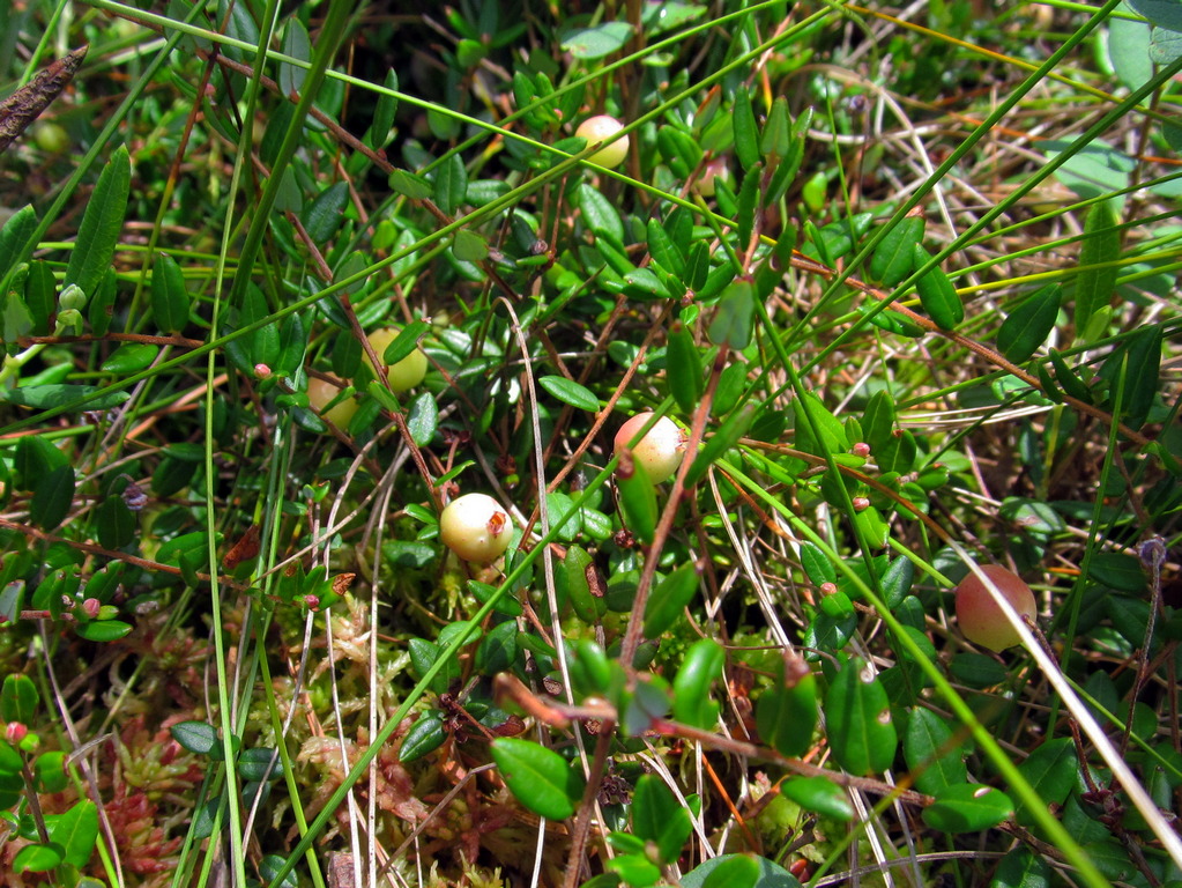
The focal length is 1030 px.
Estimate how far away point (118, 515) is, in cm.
15.3
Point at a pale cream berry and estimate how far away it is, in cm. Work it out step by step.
Position in the image: (475, 527)
Endpoints: (444, 510), (507, 546)
Apparent span = sqrt((507 - 444)^2 + (546 - 510)^2) = 73 px
Physical span: about 1.1 cm
Distance = focal length * physical span / apparent span = 1030 * 1.1 / 73 = 15.5 cm
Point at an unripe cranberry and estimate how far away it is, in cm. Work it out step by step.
Position in the image: (988, 611)
Endpoints: (981, 645), (1004, 568)
Apparent span = sqrt((1004 - 981)^2 + (645 - 568)^2) = 80 px
Physical span: about 1.2 cm
Distance = focal length * physical span / apparent span = 1030 * 1.2 / 80 = 15.4 cm
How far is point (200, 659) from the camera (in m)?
0.166
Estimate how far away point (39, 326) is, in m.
0.146
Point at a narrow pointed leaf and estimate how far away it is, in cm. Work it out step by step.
Position in the image: (101, 224)
Endpoints: (82, 290), (125, 147)
Apparent span = sqrt((125 - 82)^2 + (290 - 147)^2) = 149 px
Physical span: about 2.1 cm
Distance = focal length * physical span / apparent span = 1030 * 2.1 / 149 = 14.5 cm
